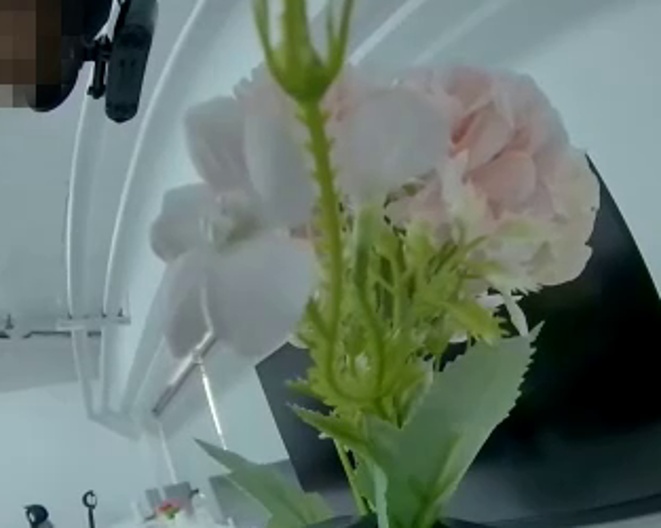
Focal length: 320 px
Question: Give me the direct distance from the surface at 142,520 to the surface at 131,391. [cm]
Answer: 121.8

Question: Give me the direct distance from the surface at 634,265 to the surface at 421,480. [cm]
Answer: 28.1

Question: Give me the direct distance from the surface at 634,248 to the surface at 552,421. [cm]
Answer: 18.6

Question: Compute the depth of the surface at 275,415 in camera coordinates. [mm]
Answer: 553

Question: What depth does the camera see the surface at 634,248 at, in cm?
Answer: 20.9

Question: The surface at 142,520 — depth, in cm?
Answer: 183.2

